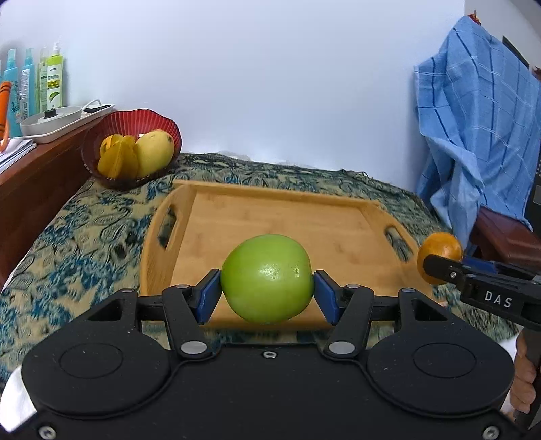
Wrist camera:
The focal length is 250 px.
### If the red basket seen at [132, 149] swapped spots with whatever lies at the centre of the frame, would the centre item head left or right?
Left

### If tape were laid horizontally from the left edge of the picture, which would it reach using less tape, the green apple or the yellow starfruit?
The yellow starfruit

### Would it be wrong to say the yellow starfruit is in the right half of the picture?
Yes

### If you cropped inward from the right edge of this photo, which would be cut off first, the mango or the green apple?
The green apple

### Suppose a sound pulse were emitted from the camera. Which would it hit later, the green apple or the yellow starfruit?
The yellow starfruit

